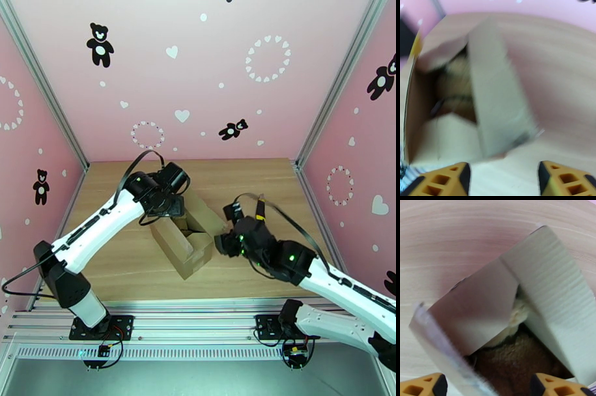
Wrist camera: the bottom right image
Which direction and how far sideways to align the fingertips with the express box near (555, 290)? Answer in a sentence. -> Measured left/right from the fingertips, the express box near (555, 290) sits 3.0 in right.
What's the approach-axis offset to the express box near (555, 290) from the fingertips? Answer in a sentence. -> Counting only the direction the gripper points, the express box near (555, 290) is ahead of the jaw tips by 3.5 in.
